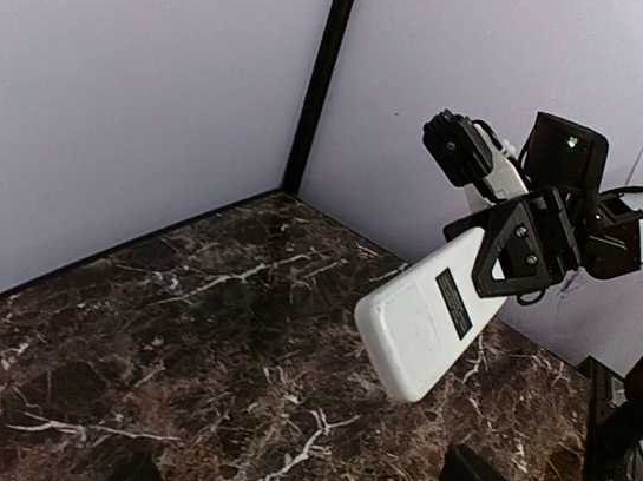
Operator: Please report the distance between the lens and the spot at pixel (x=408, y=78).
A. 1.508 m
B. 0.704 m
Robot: B.
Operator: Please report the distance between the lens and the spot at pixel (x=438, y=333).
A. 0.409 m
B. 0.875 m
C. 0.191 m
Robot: C.
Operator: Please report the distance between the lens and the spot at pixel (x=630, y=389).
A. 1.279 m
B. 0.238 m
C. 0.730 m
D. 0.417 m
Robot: D.
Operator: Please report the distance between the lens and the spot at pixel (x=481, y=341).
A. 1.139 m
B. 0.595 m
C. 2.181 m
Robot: B.
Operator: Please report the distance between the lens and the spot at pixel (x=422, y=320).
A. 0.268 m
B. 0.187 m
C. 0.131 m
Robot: B.
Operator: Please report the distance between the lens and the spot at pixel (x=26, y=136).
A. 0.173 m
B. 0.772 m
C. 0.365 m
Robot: C.
